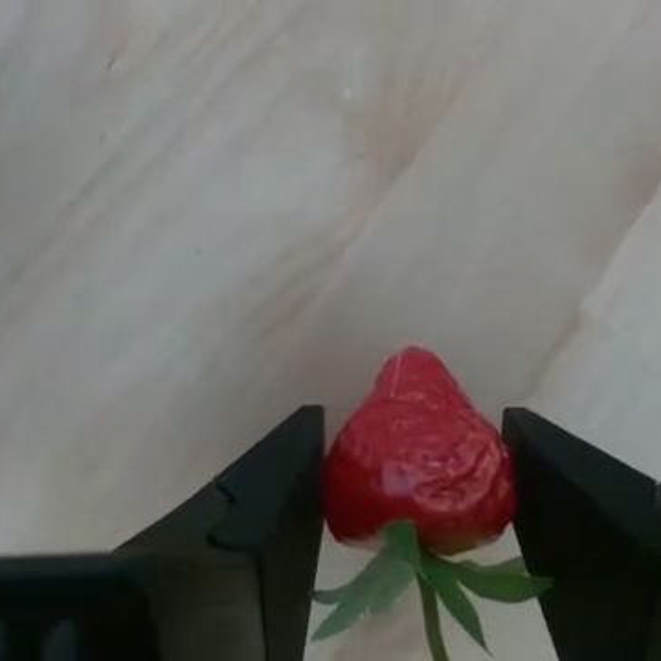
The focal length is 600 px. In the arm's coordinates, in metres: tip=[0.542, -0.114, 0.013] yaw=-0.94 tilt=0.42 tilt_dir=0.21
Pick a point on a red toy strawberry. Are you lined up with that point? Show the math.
Red toy strawberry: pixel (417, 459)
Where the gripper would land: (423, 439)
Gap right in the image ≈ -0.007 m
Gap up in the image ≈ 0.000 m
Image right, in the arm's axes = (cos(yaw), sin(yaw)) = (cos(-0.94), sin(-0.94)) = (0.590, -0.808)
Image up, in the arm's axes = (-sin(yaw), cos(yaw)) = (0.808, 0.590)
Move = gap right · image right + gap up · image up = -0.007 · (0.590, -0.808) + 0.000 · (0.808, 0.590) = (-0.004, 0.006) m
Target = tip + move = (0.542, -0.114) + (-0.004, 0.006) = (0.538, -0.108) m
Distance to move = √((-0.004)² + 0.006²) = 0.007 m
Lined up (within 0.02 m)? 0.007 < 0.02, so yes
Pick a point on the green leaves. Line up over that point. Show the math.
Green leaves: pixel (421, 575)
Where the gripper would land: (423, 439)
Gap right in the image ≈ -0.006 m
Gap up in the image ≈ -0.017 m
Image right, in the arm's axes = (cos(yaw), sin(yaw)) = (cos(-0.94), sin(-0.94)) = (0.590, -0.808)
Image up, in the arm's axes = (-sin(yaw), cos(yaw)) = (0.808, 0.590)
Move = gap right · image right + gap up · image up = -0.006 · (0.590, -0.808) + (-0.017) · (0.808, 0.590) = (-0.017, -0.005) m
Target = tip + move = (0.542, -0.114) + (-0.017, -0.005) = (0.525, -0.119) m
Distance to move = √((-0.017)² + (-0.005)²) = 0.018 m
Already lined up (within 0.02 m)? 0.018 < 0.02, so yes
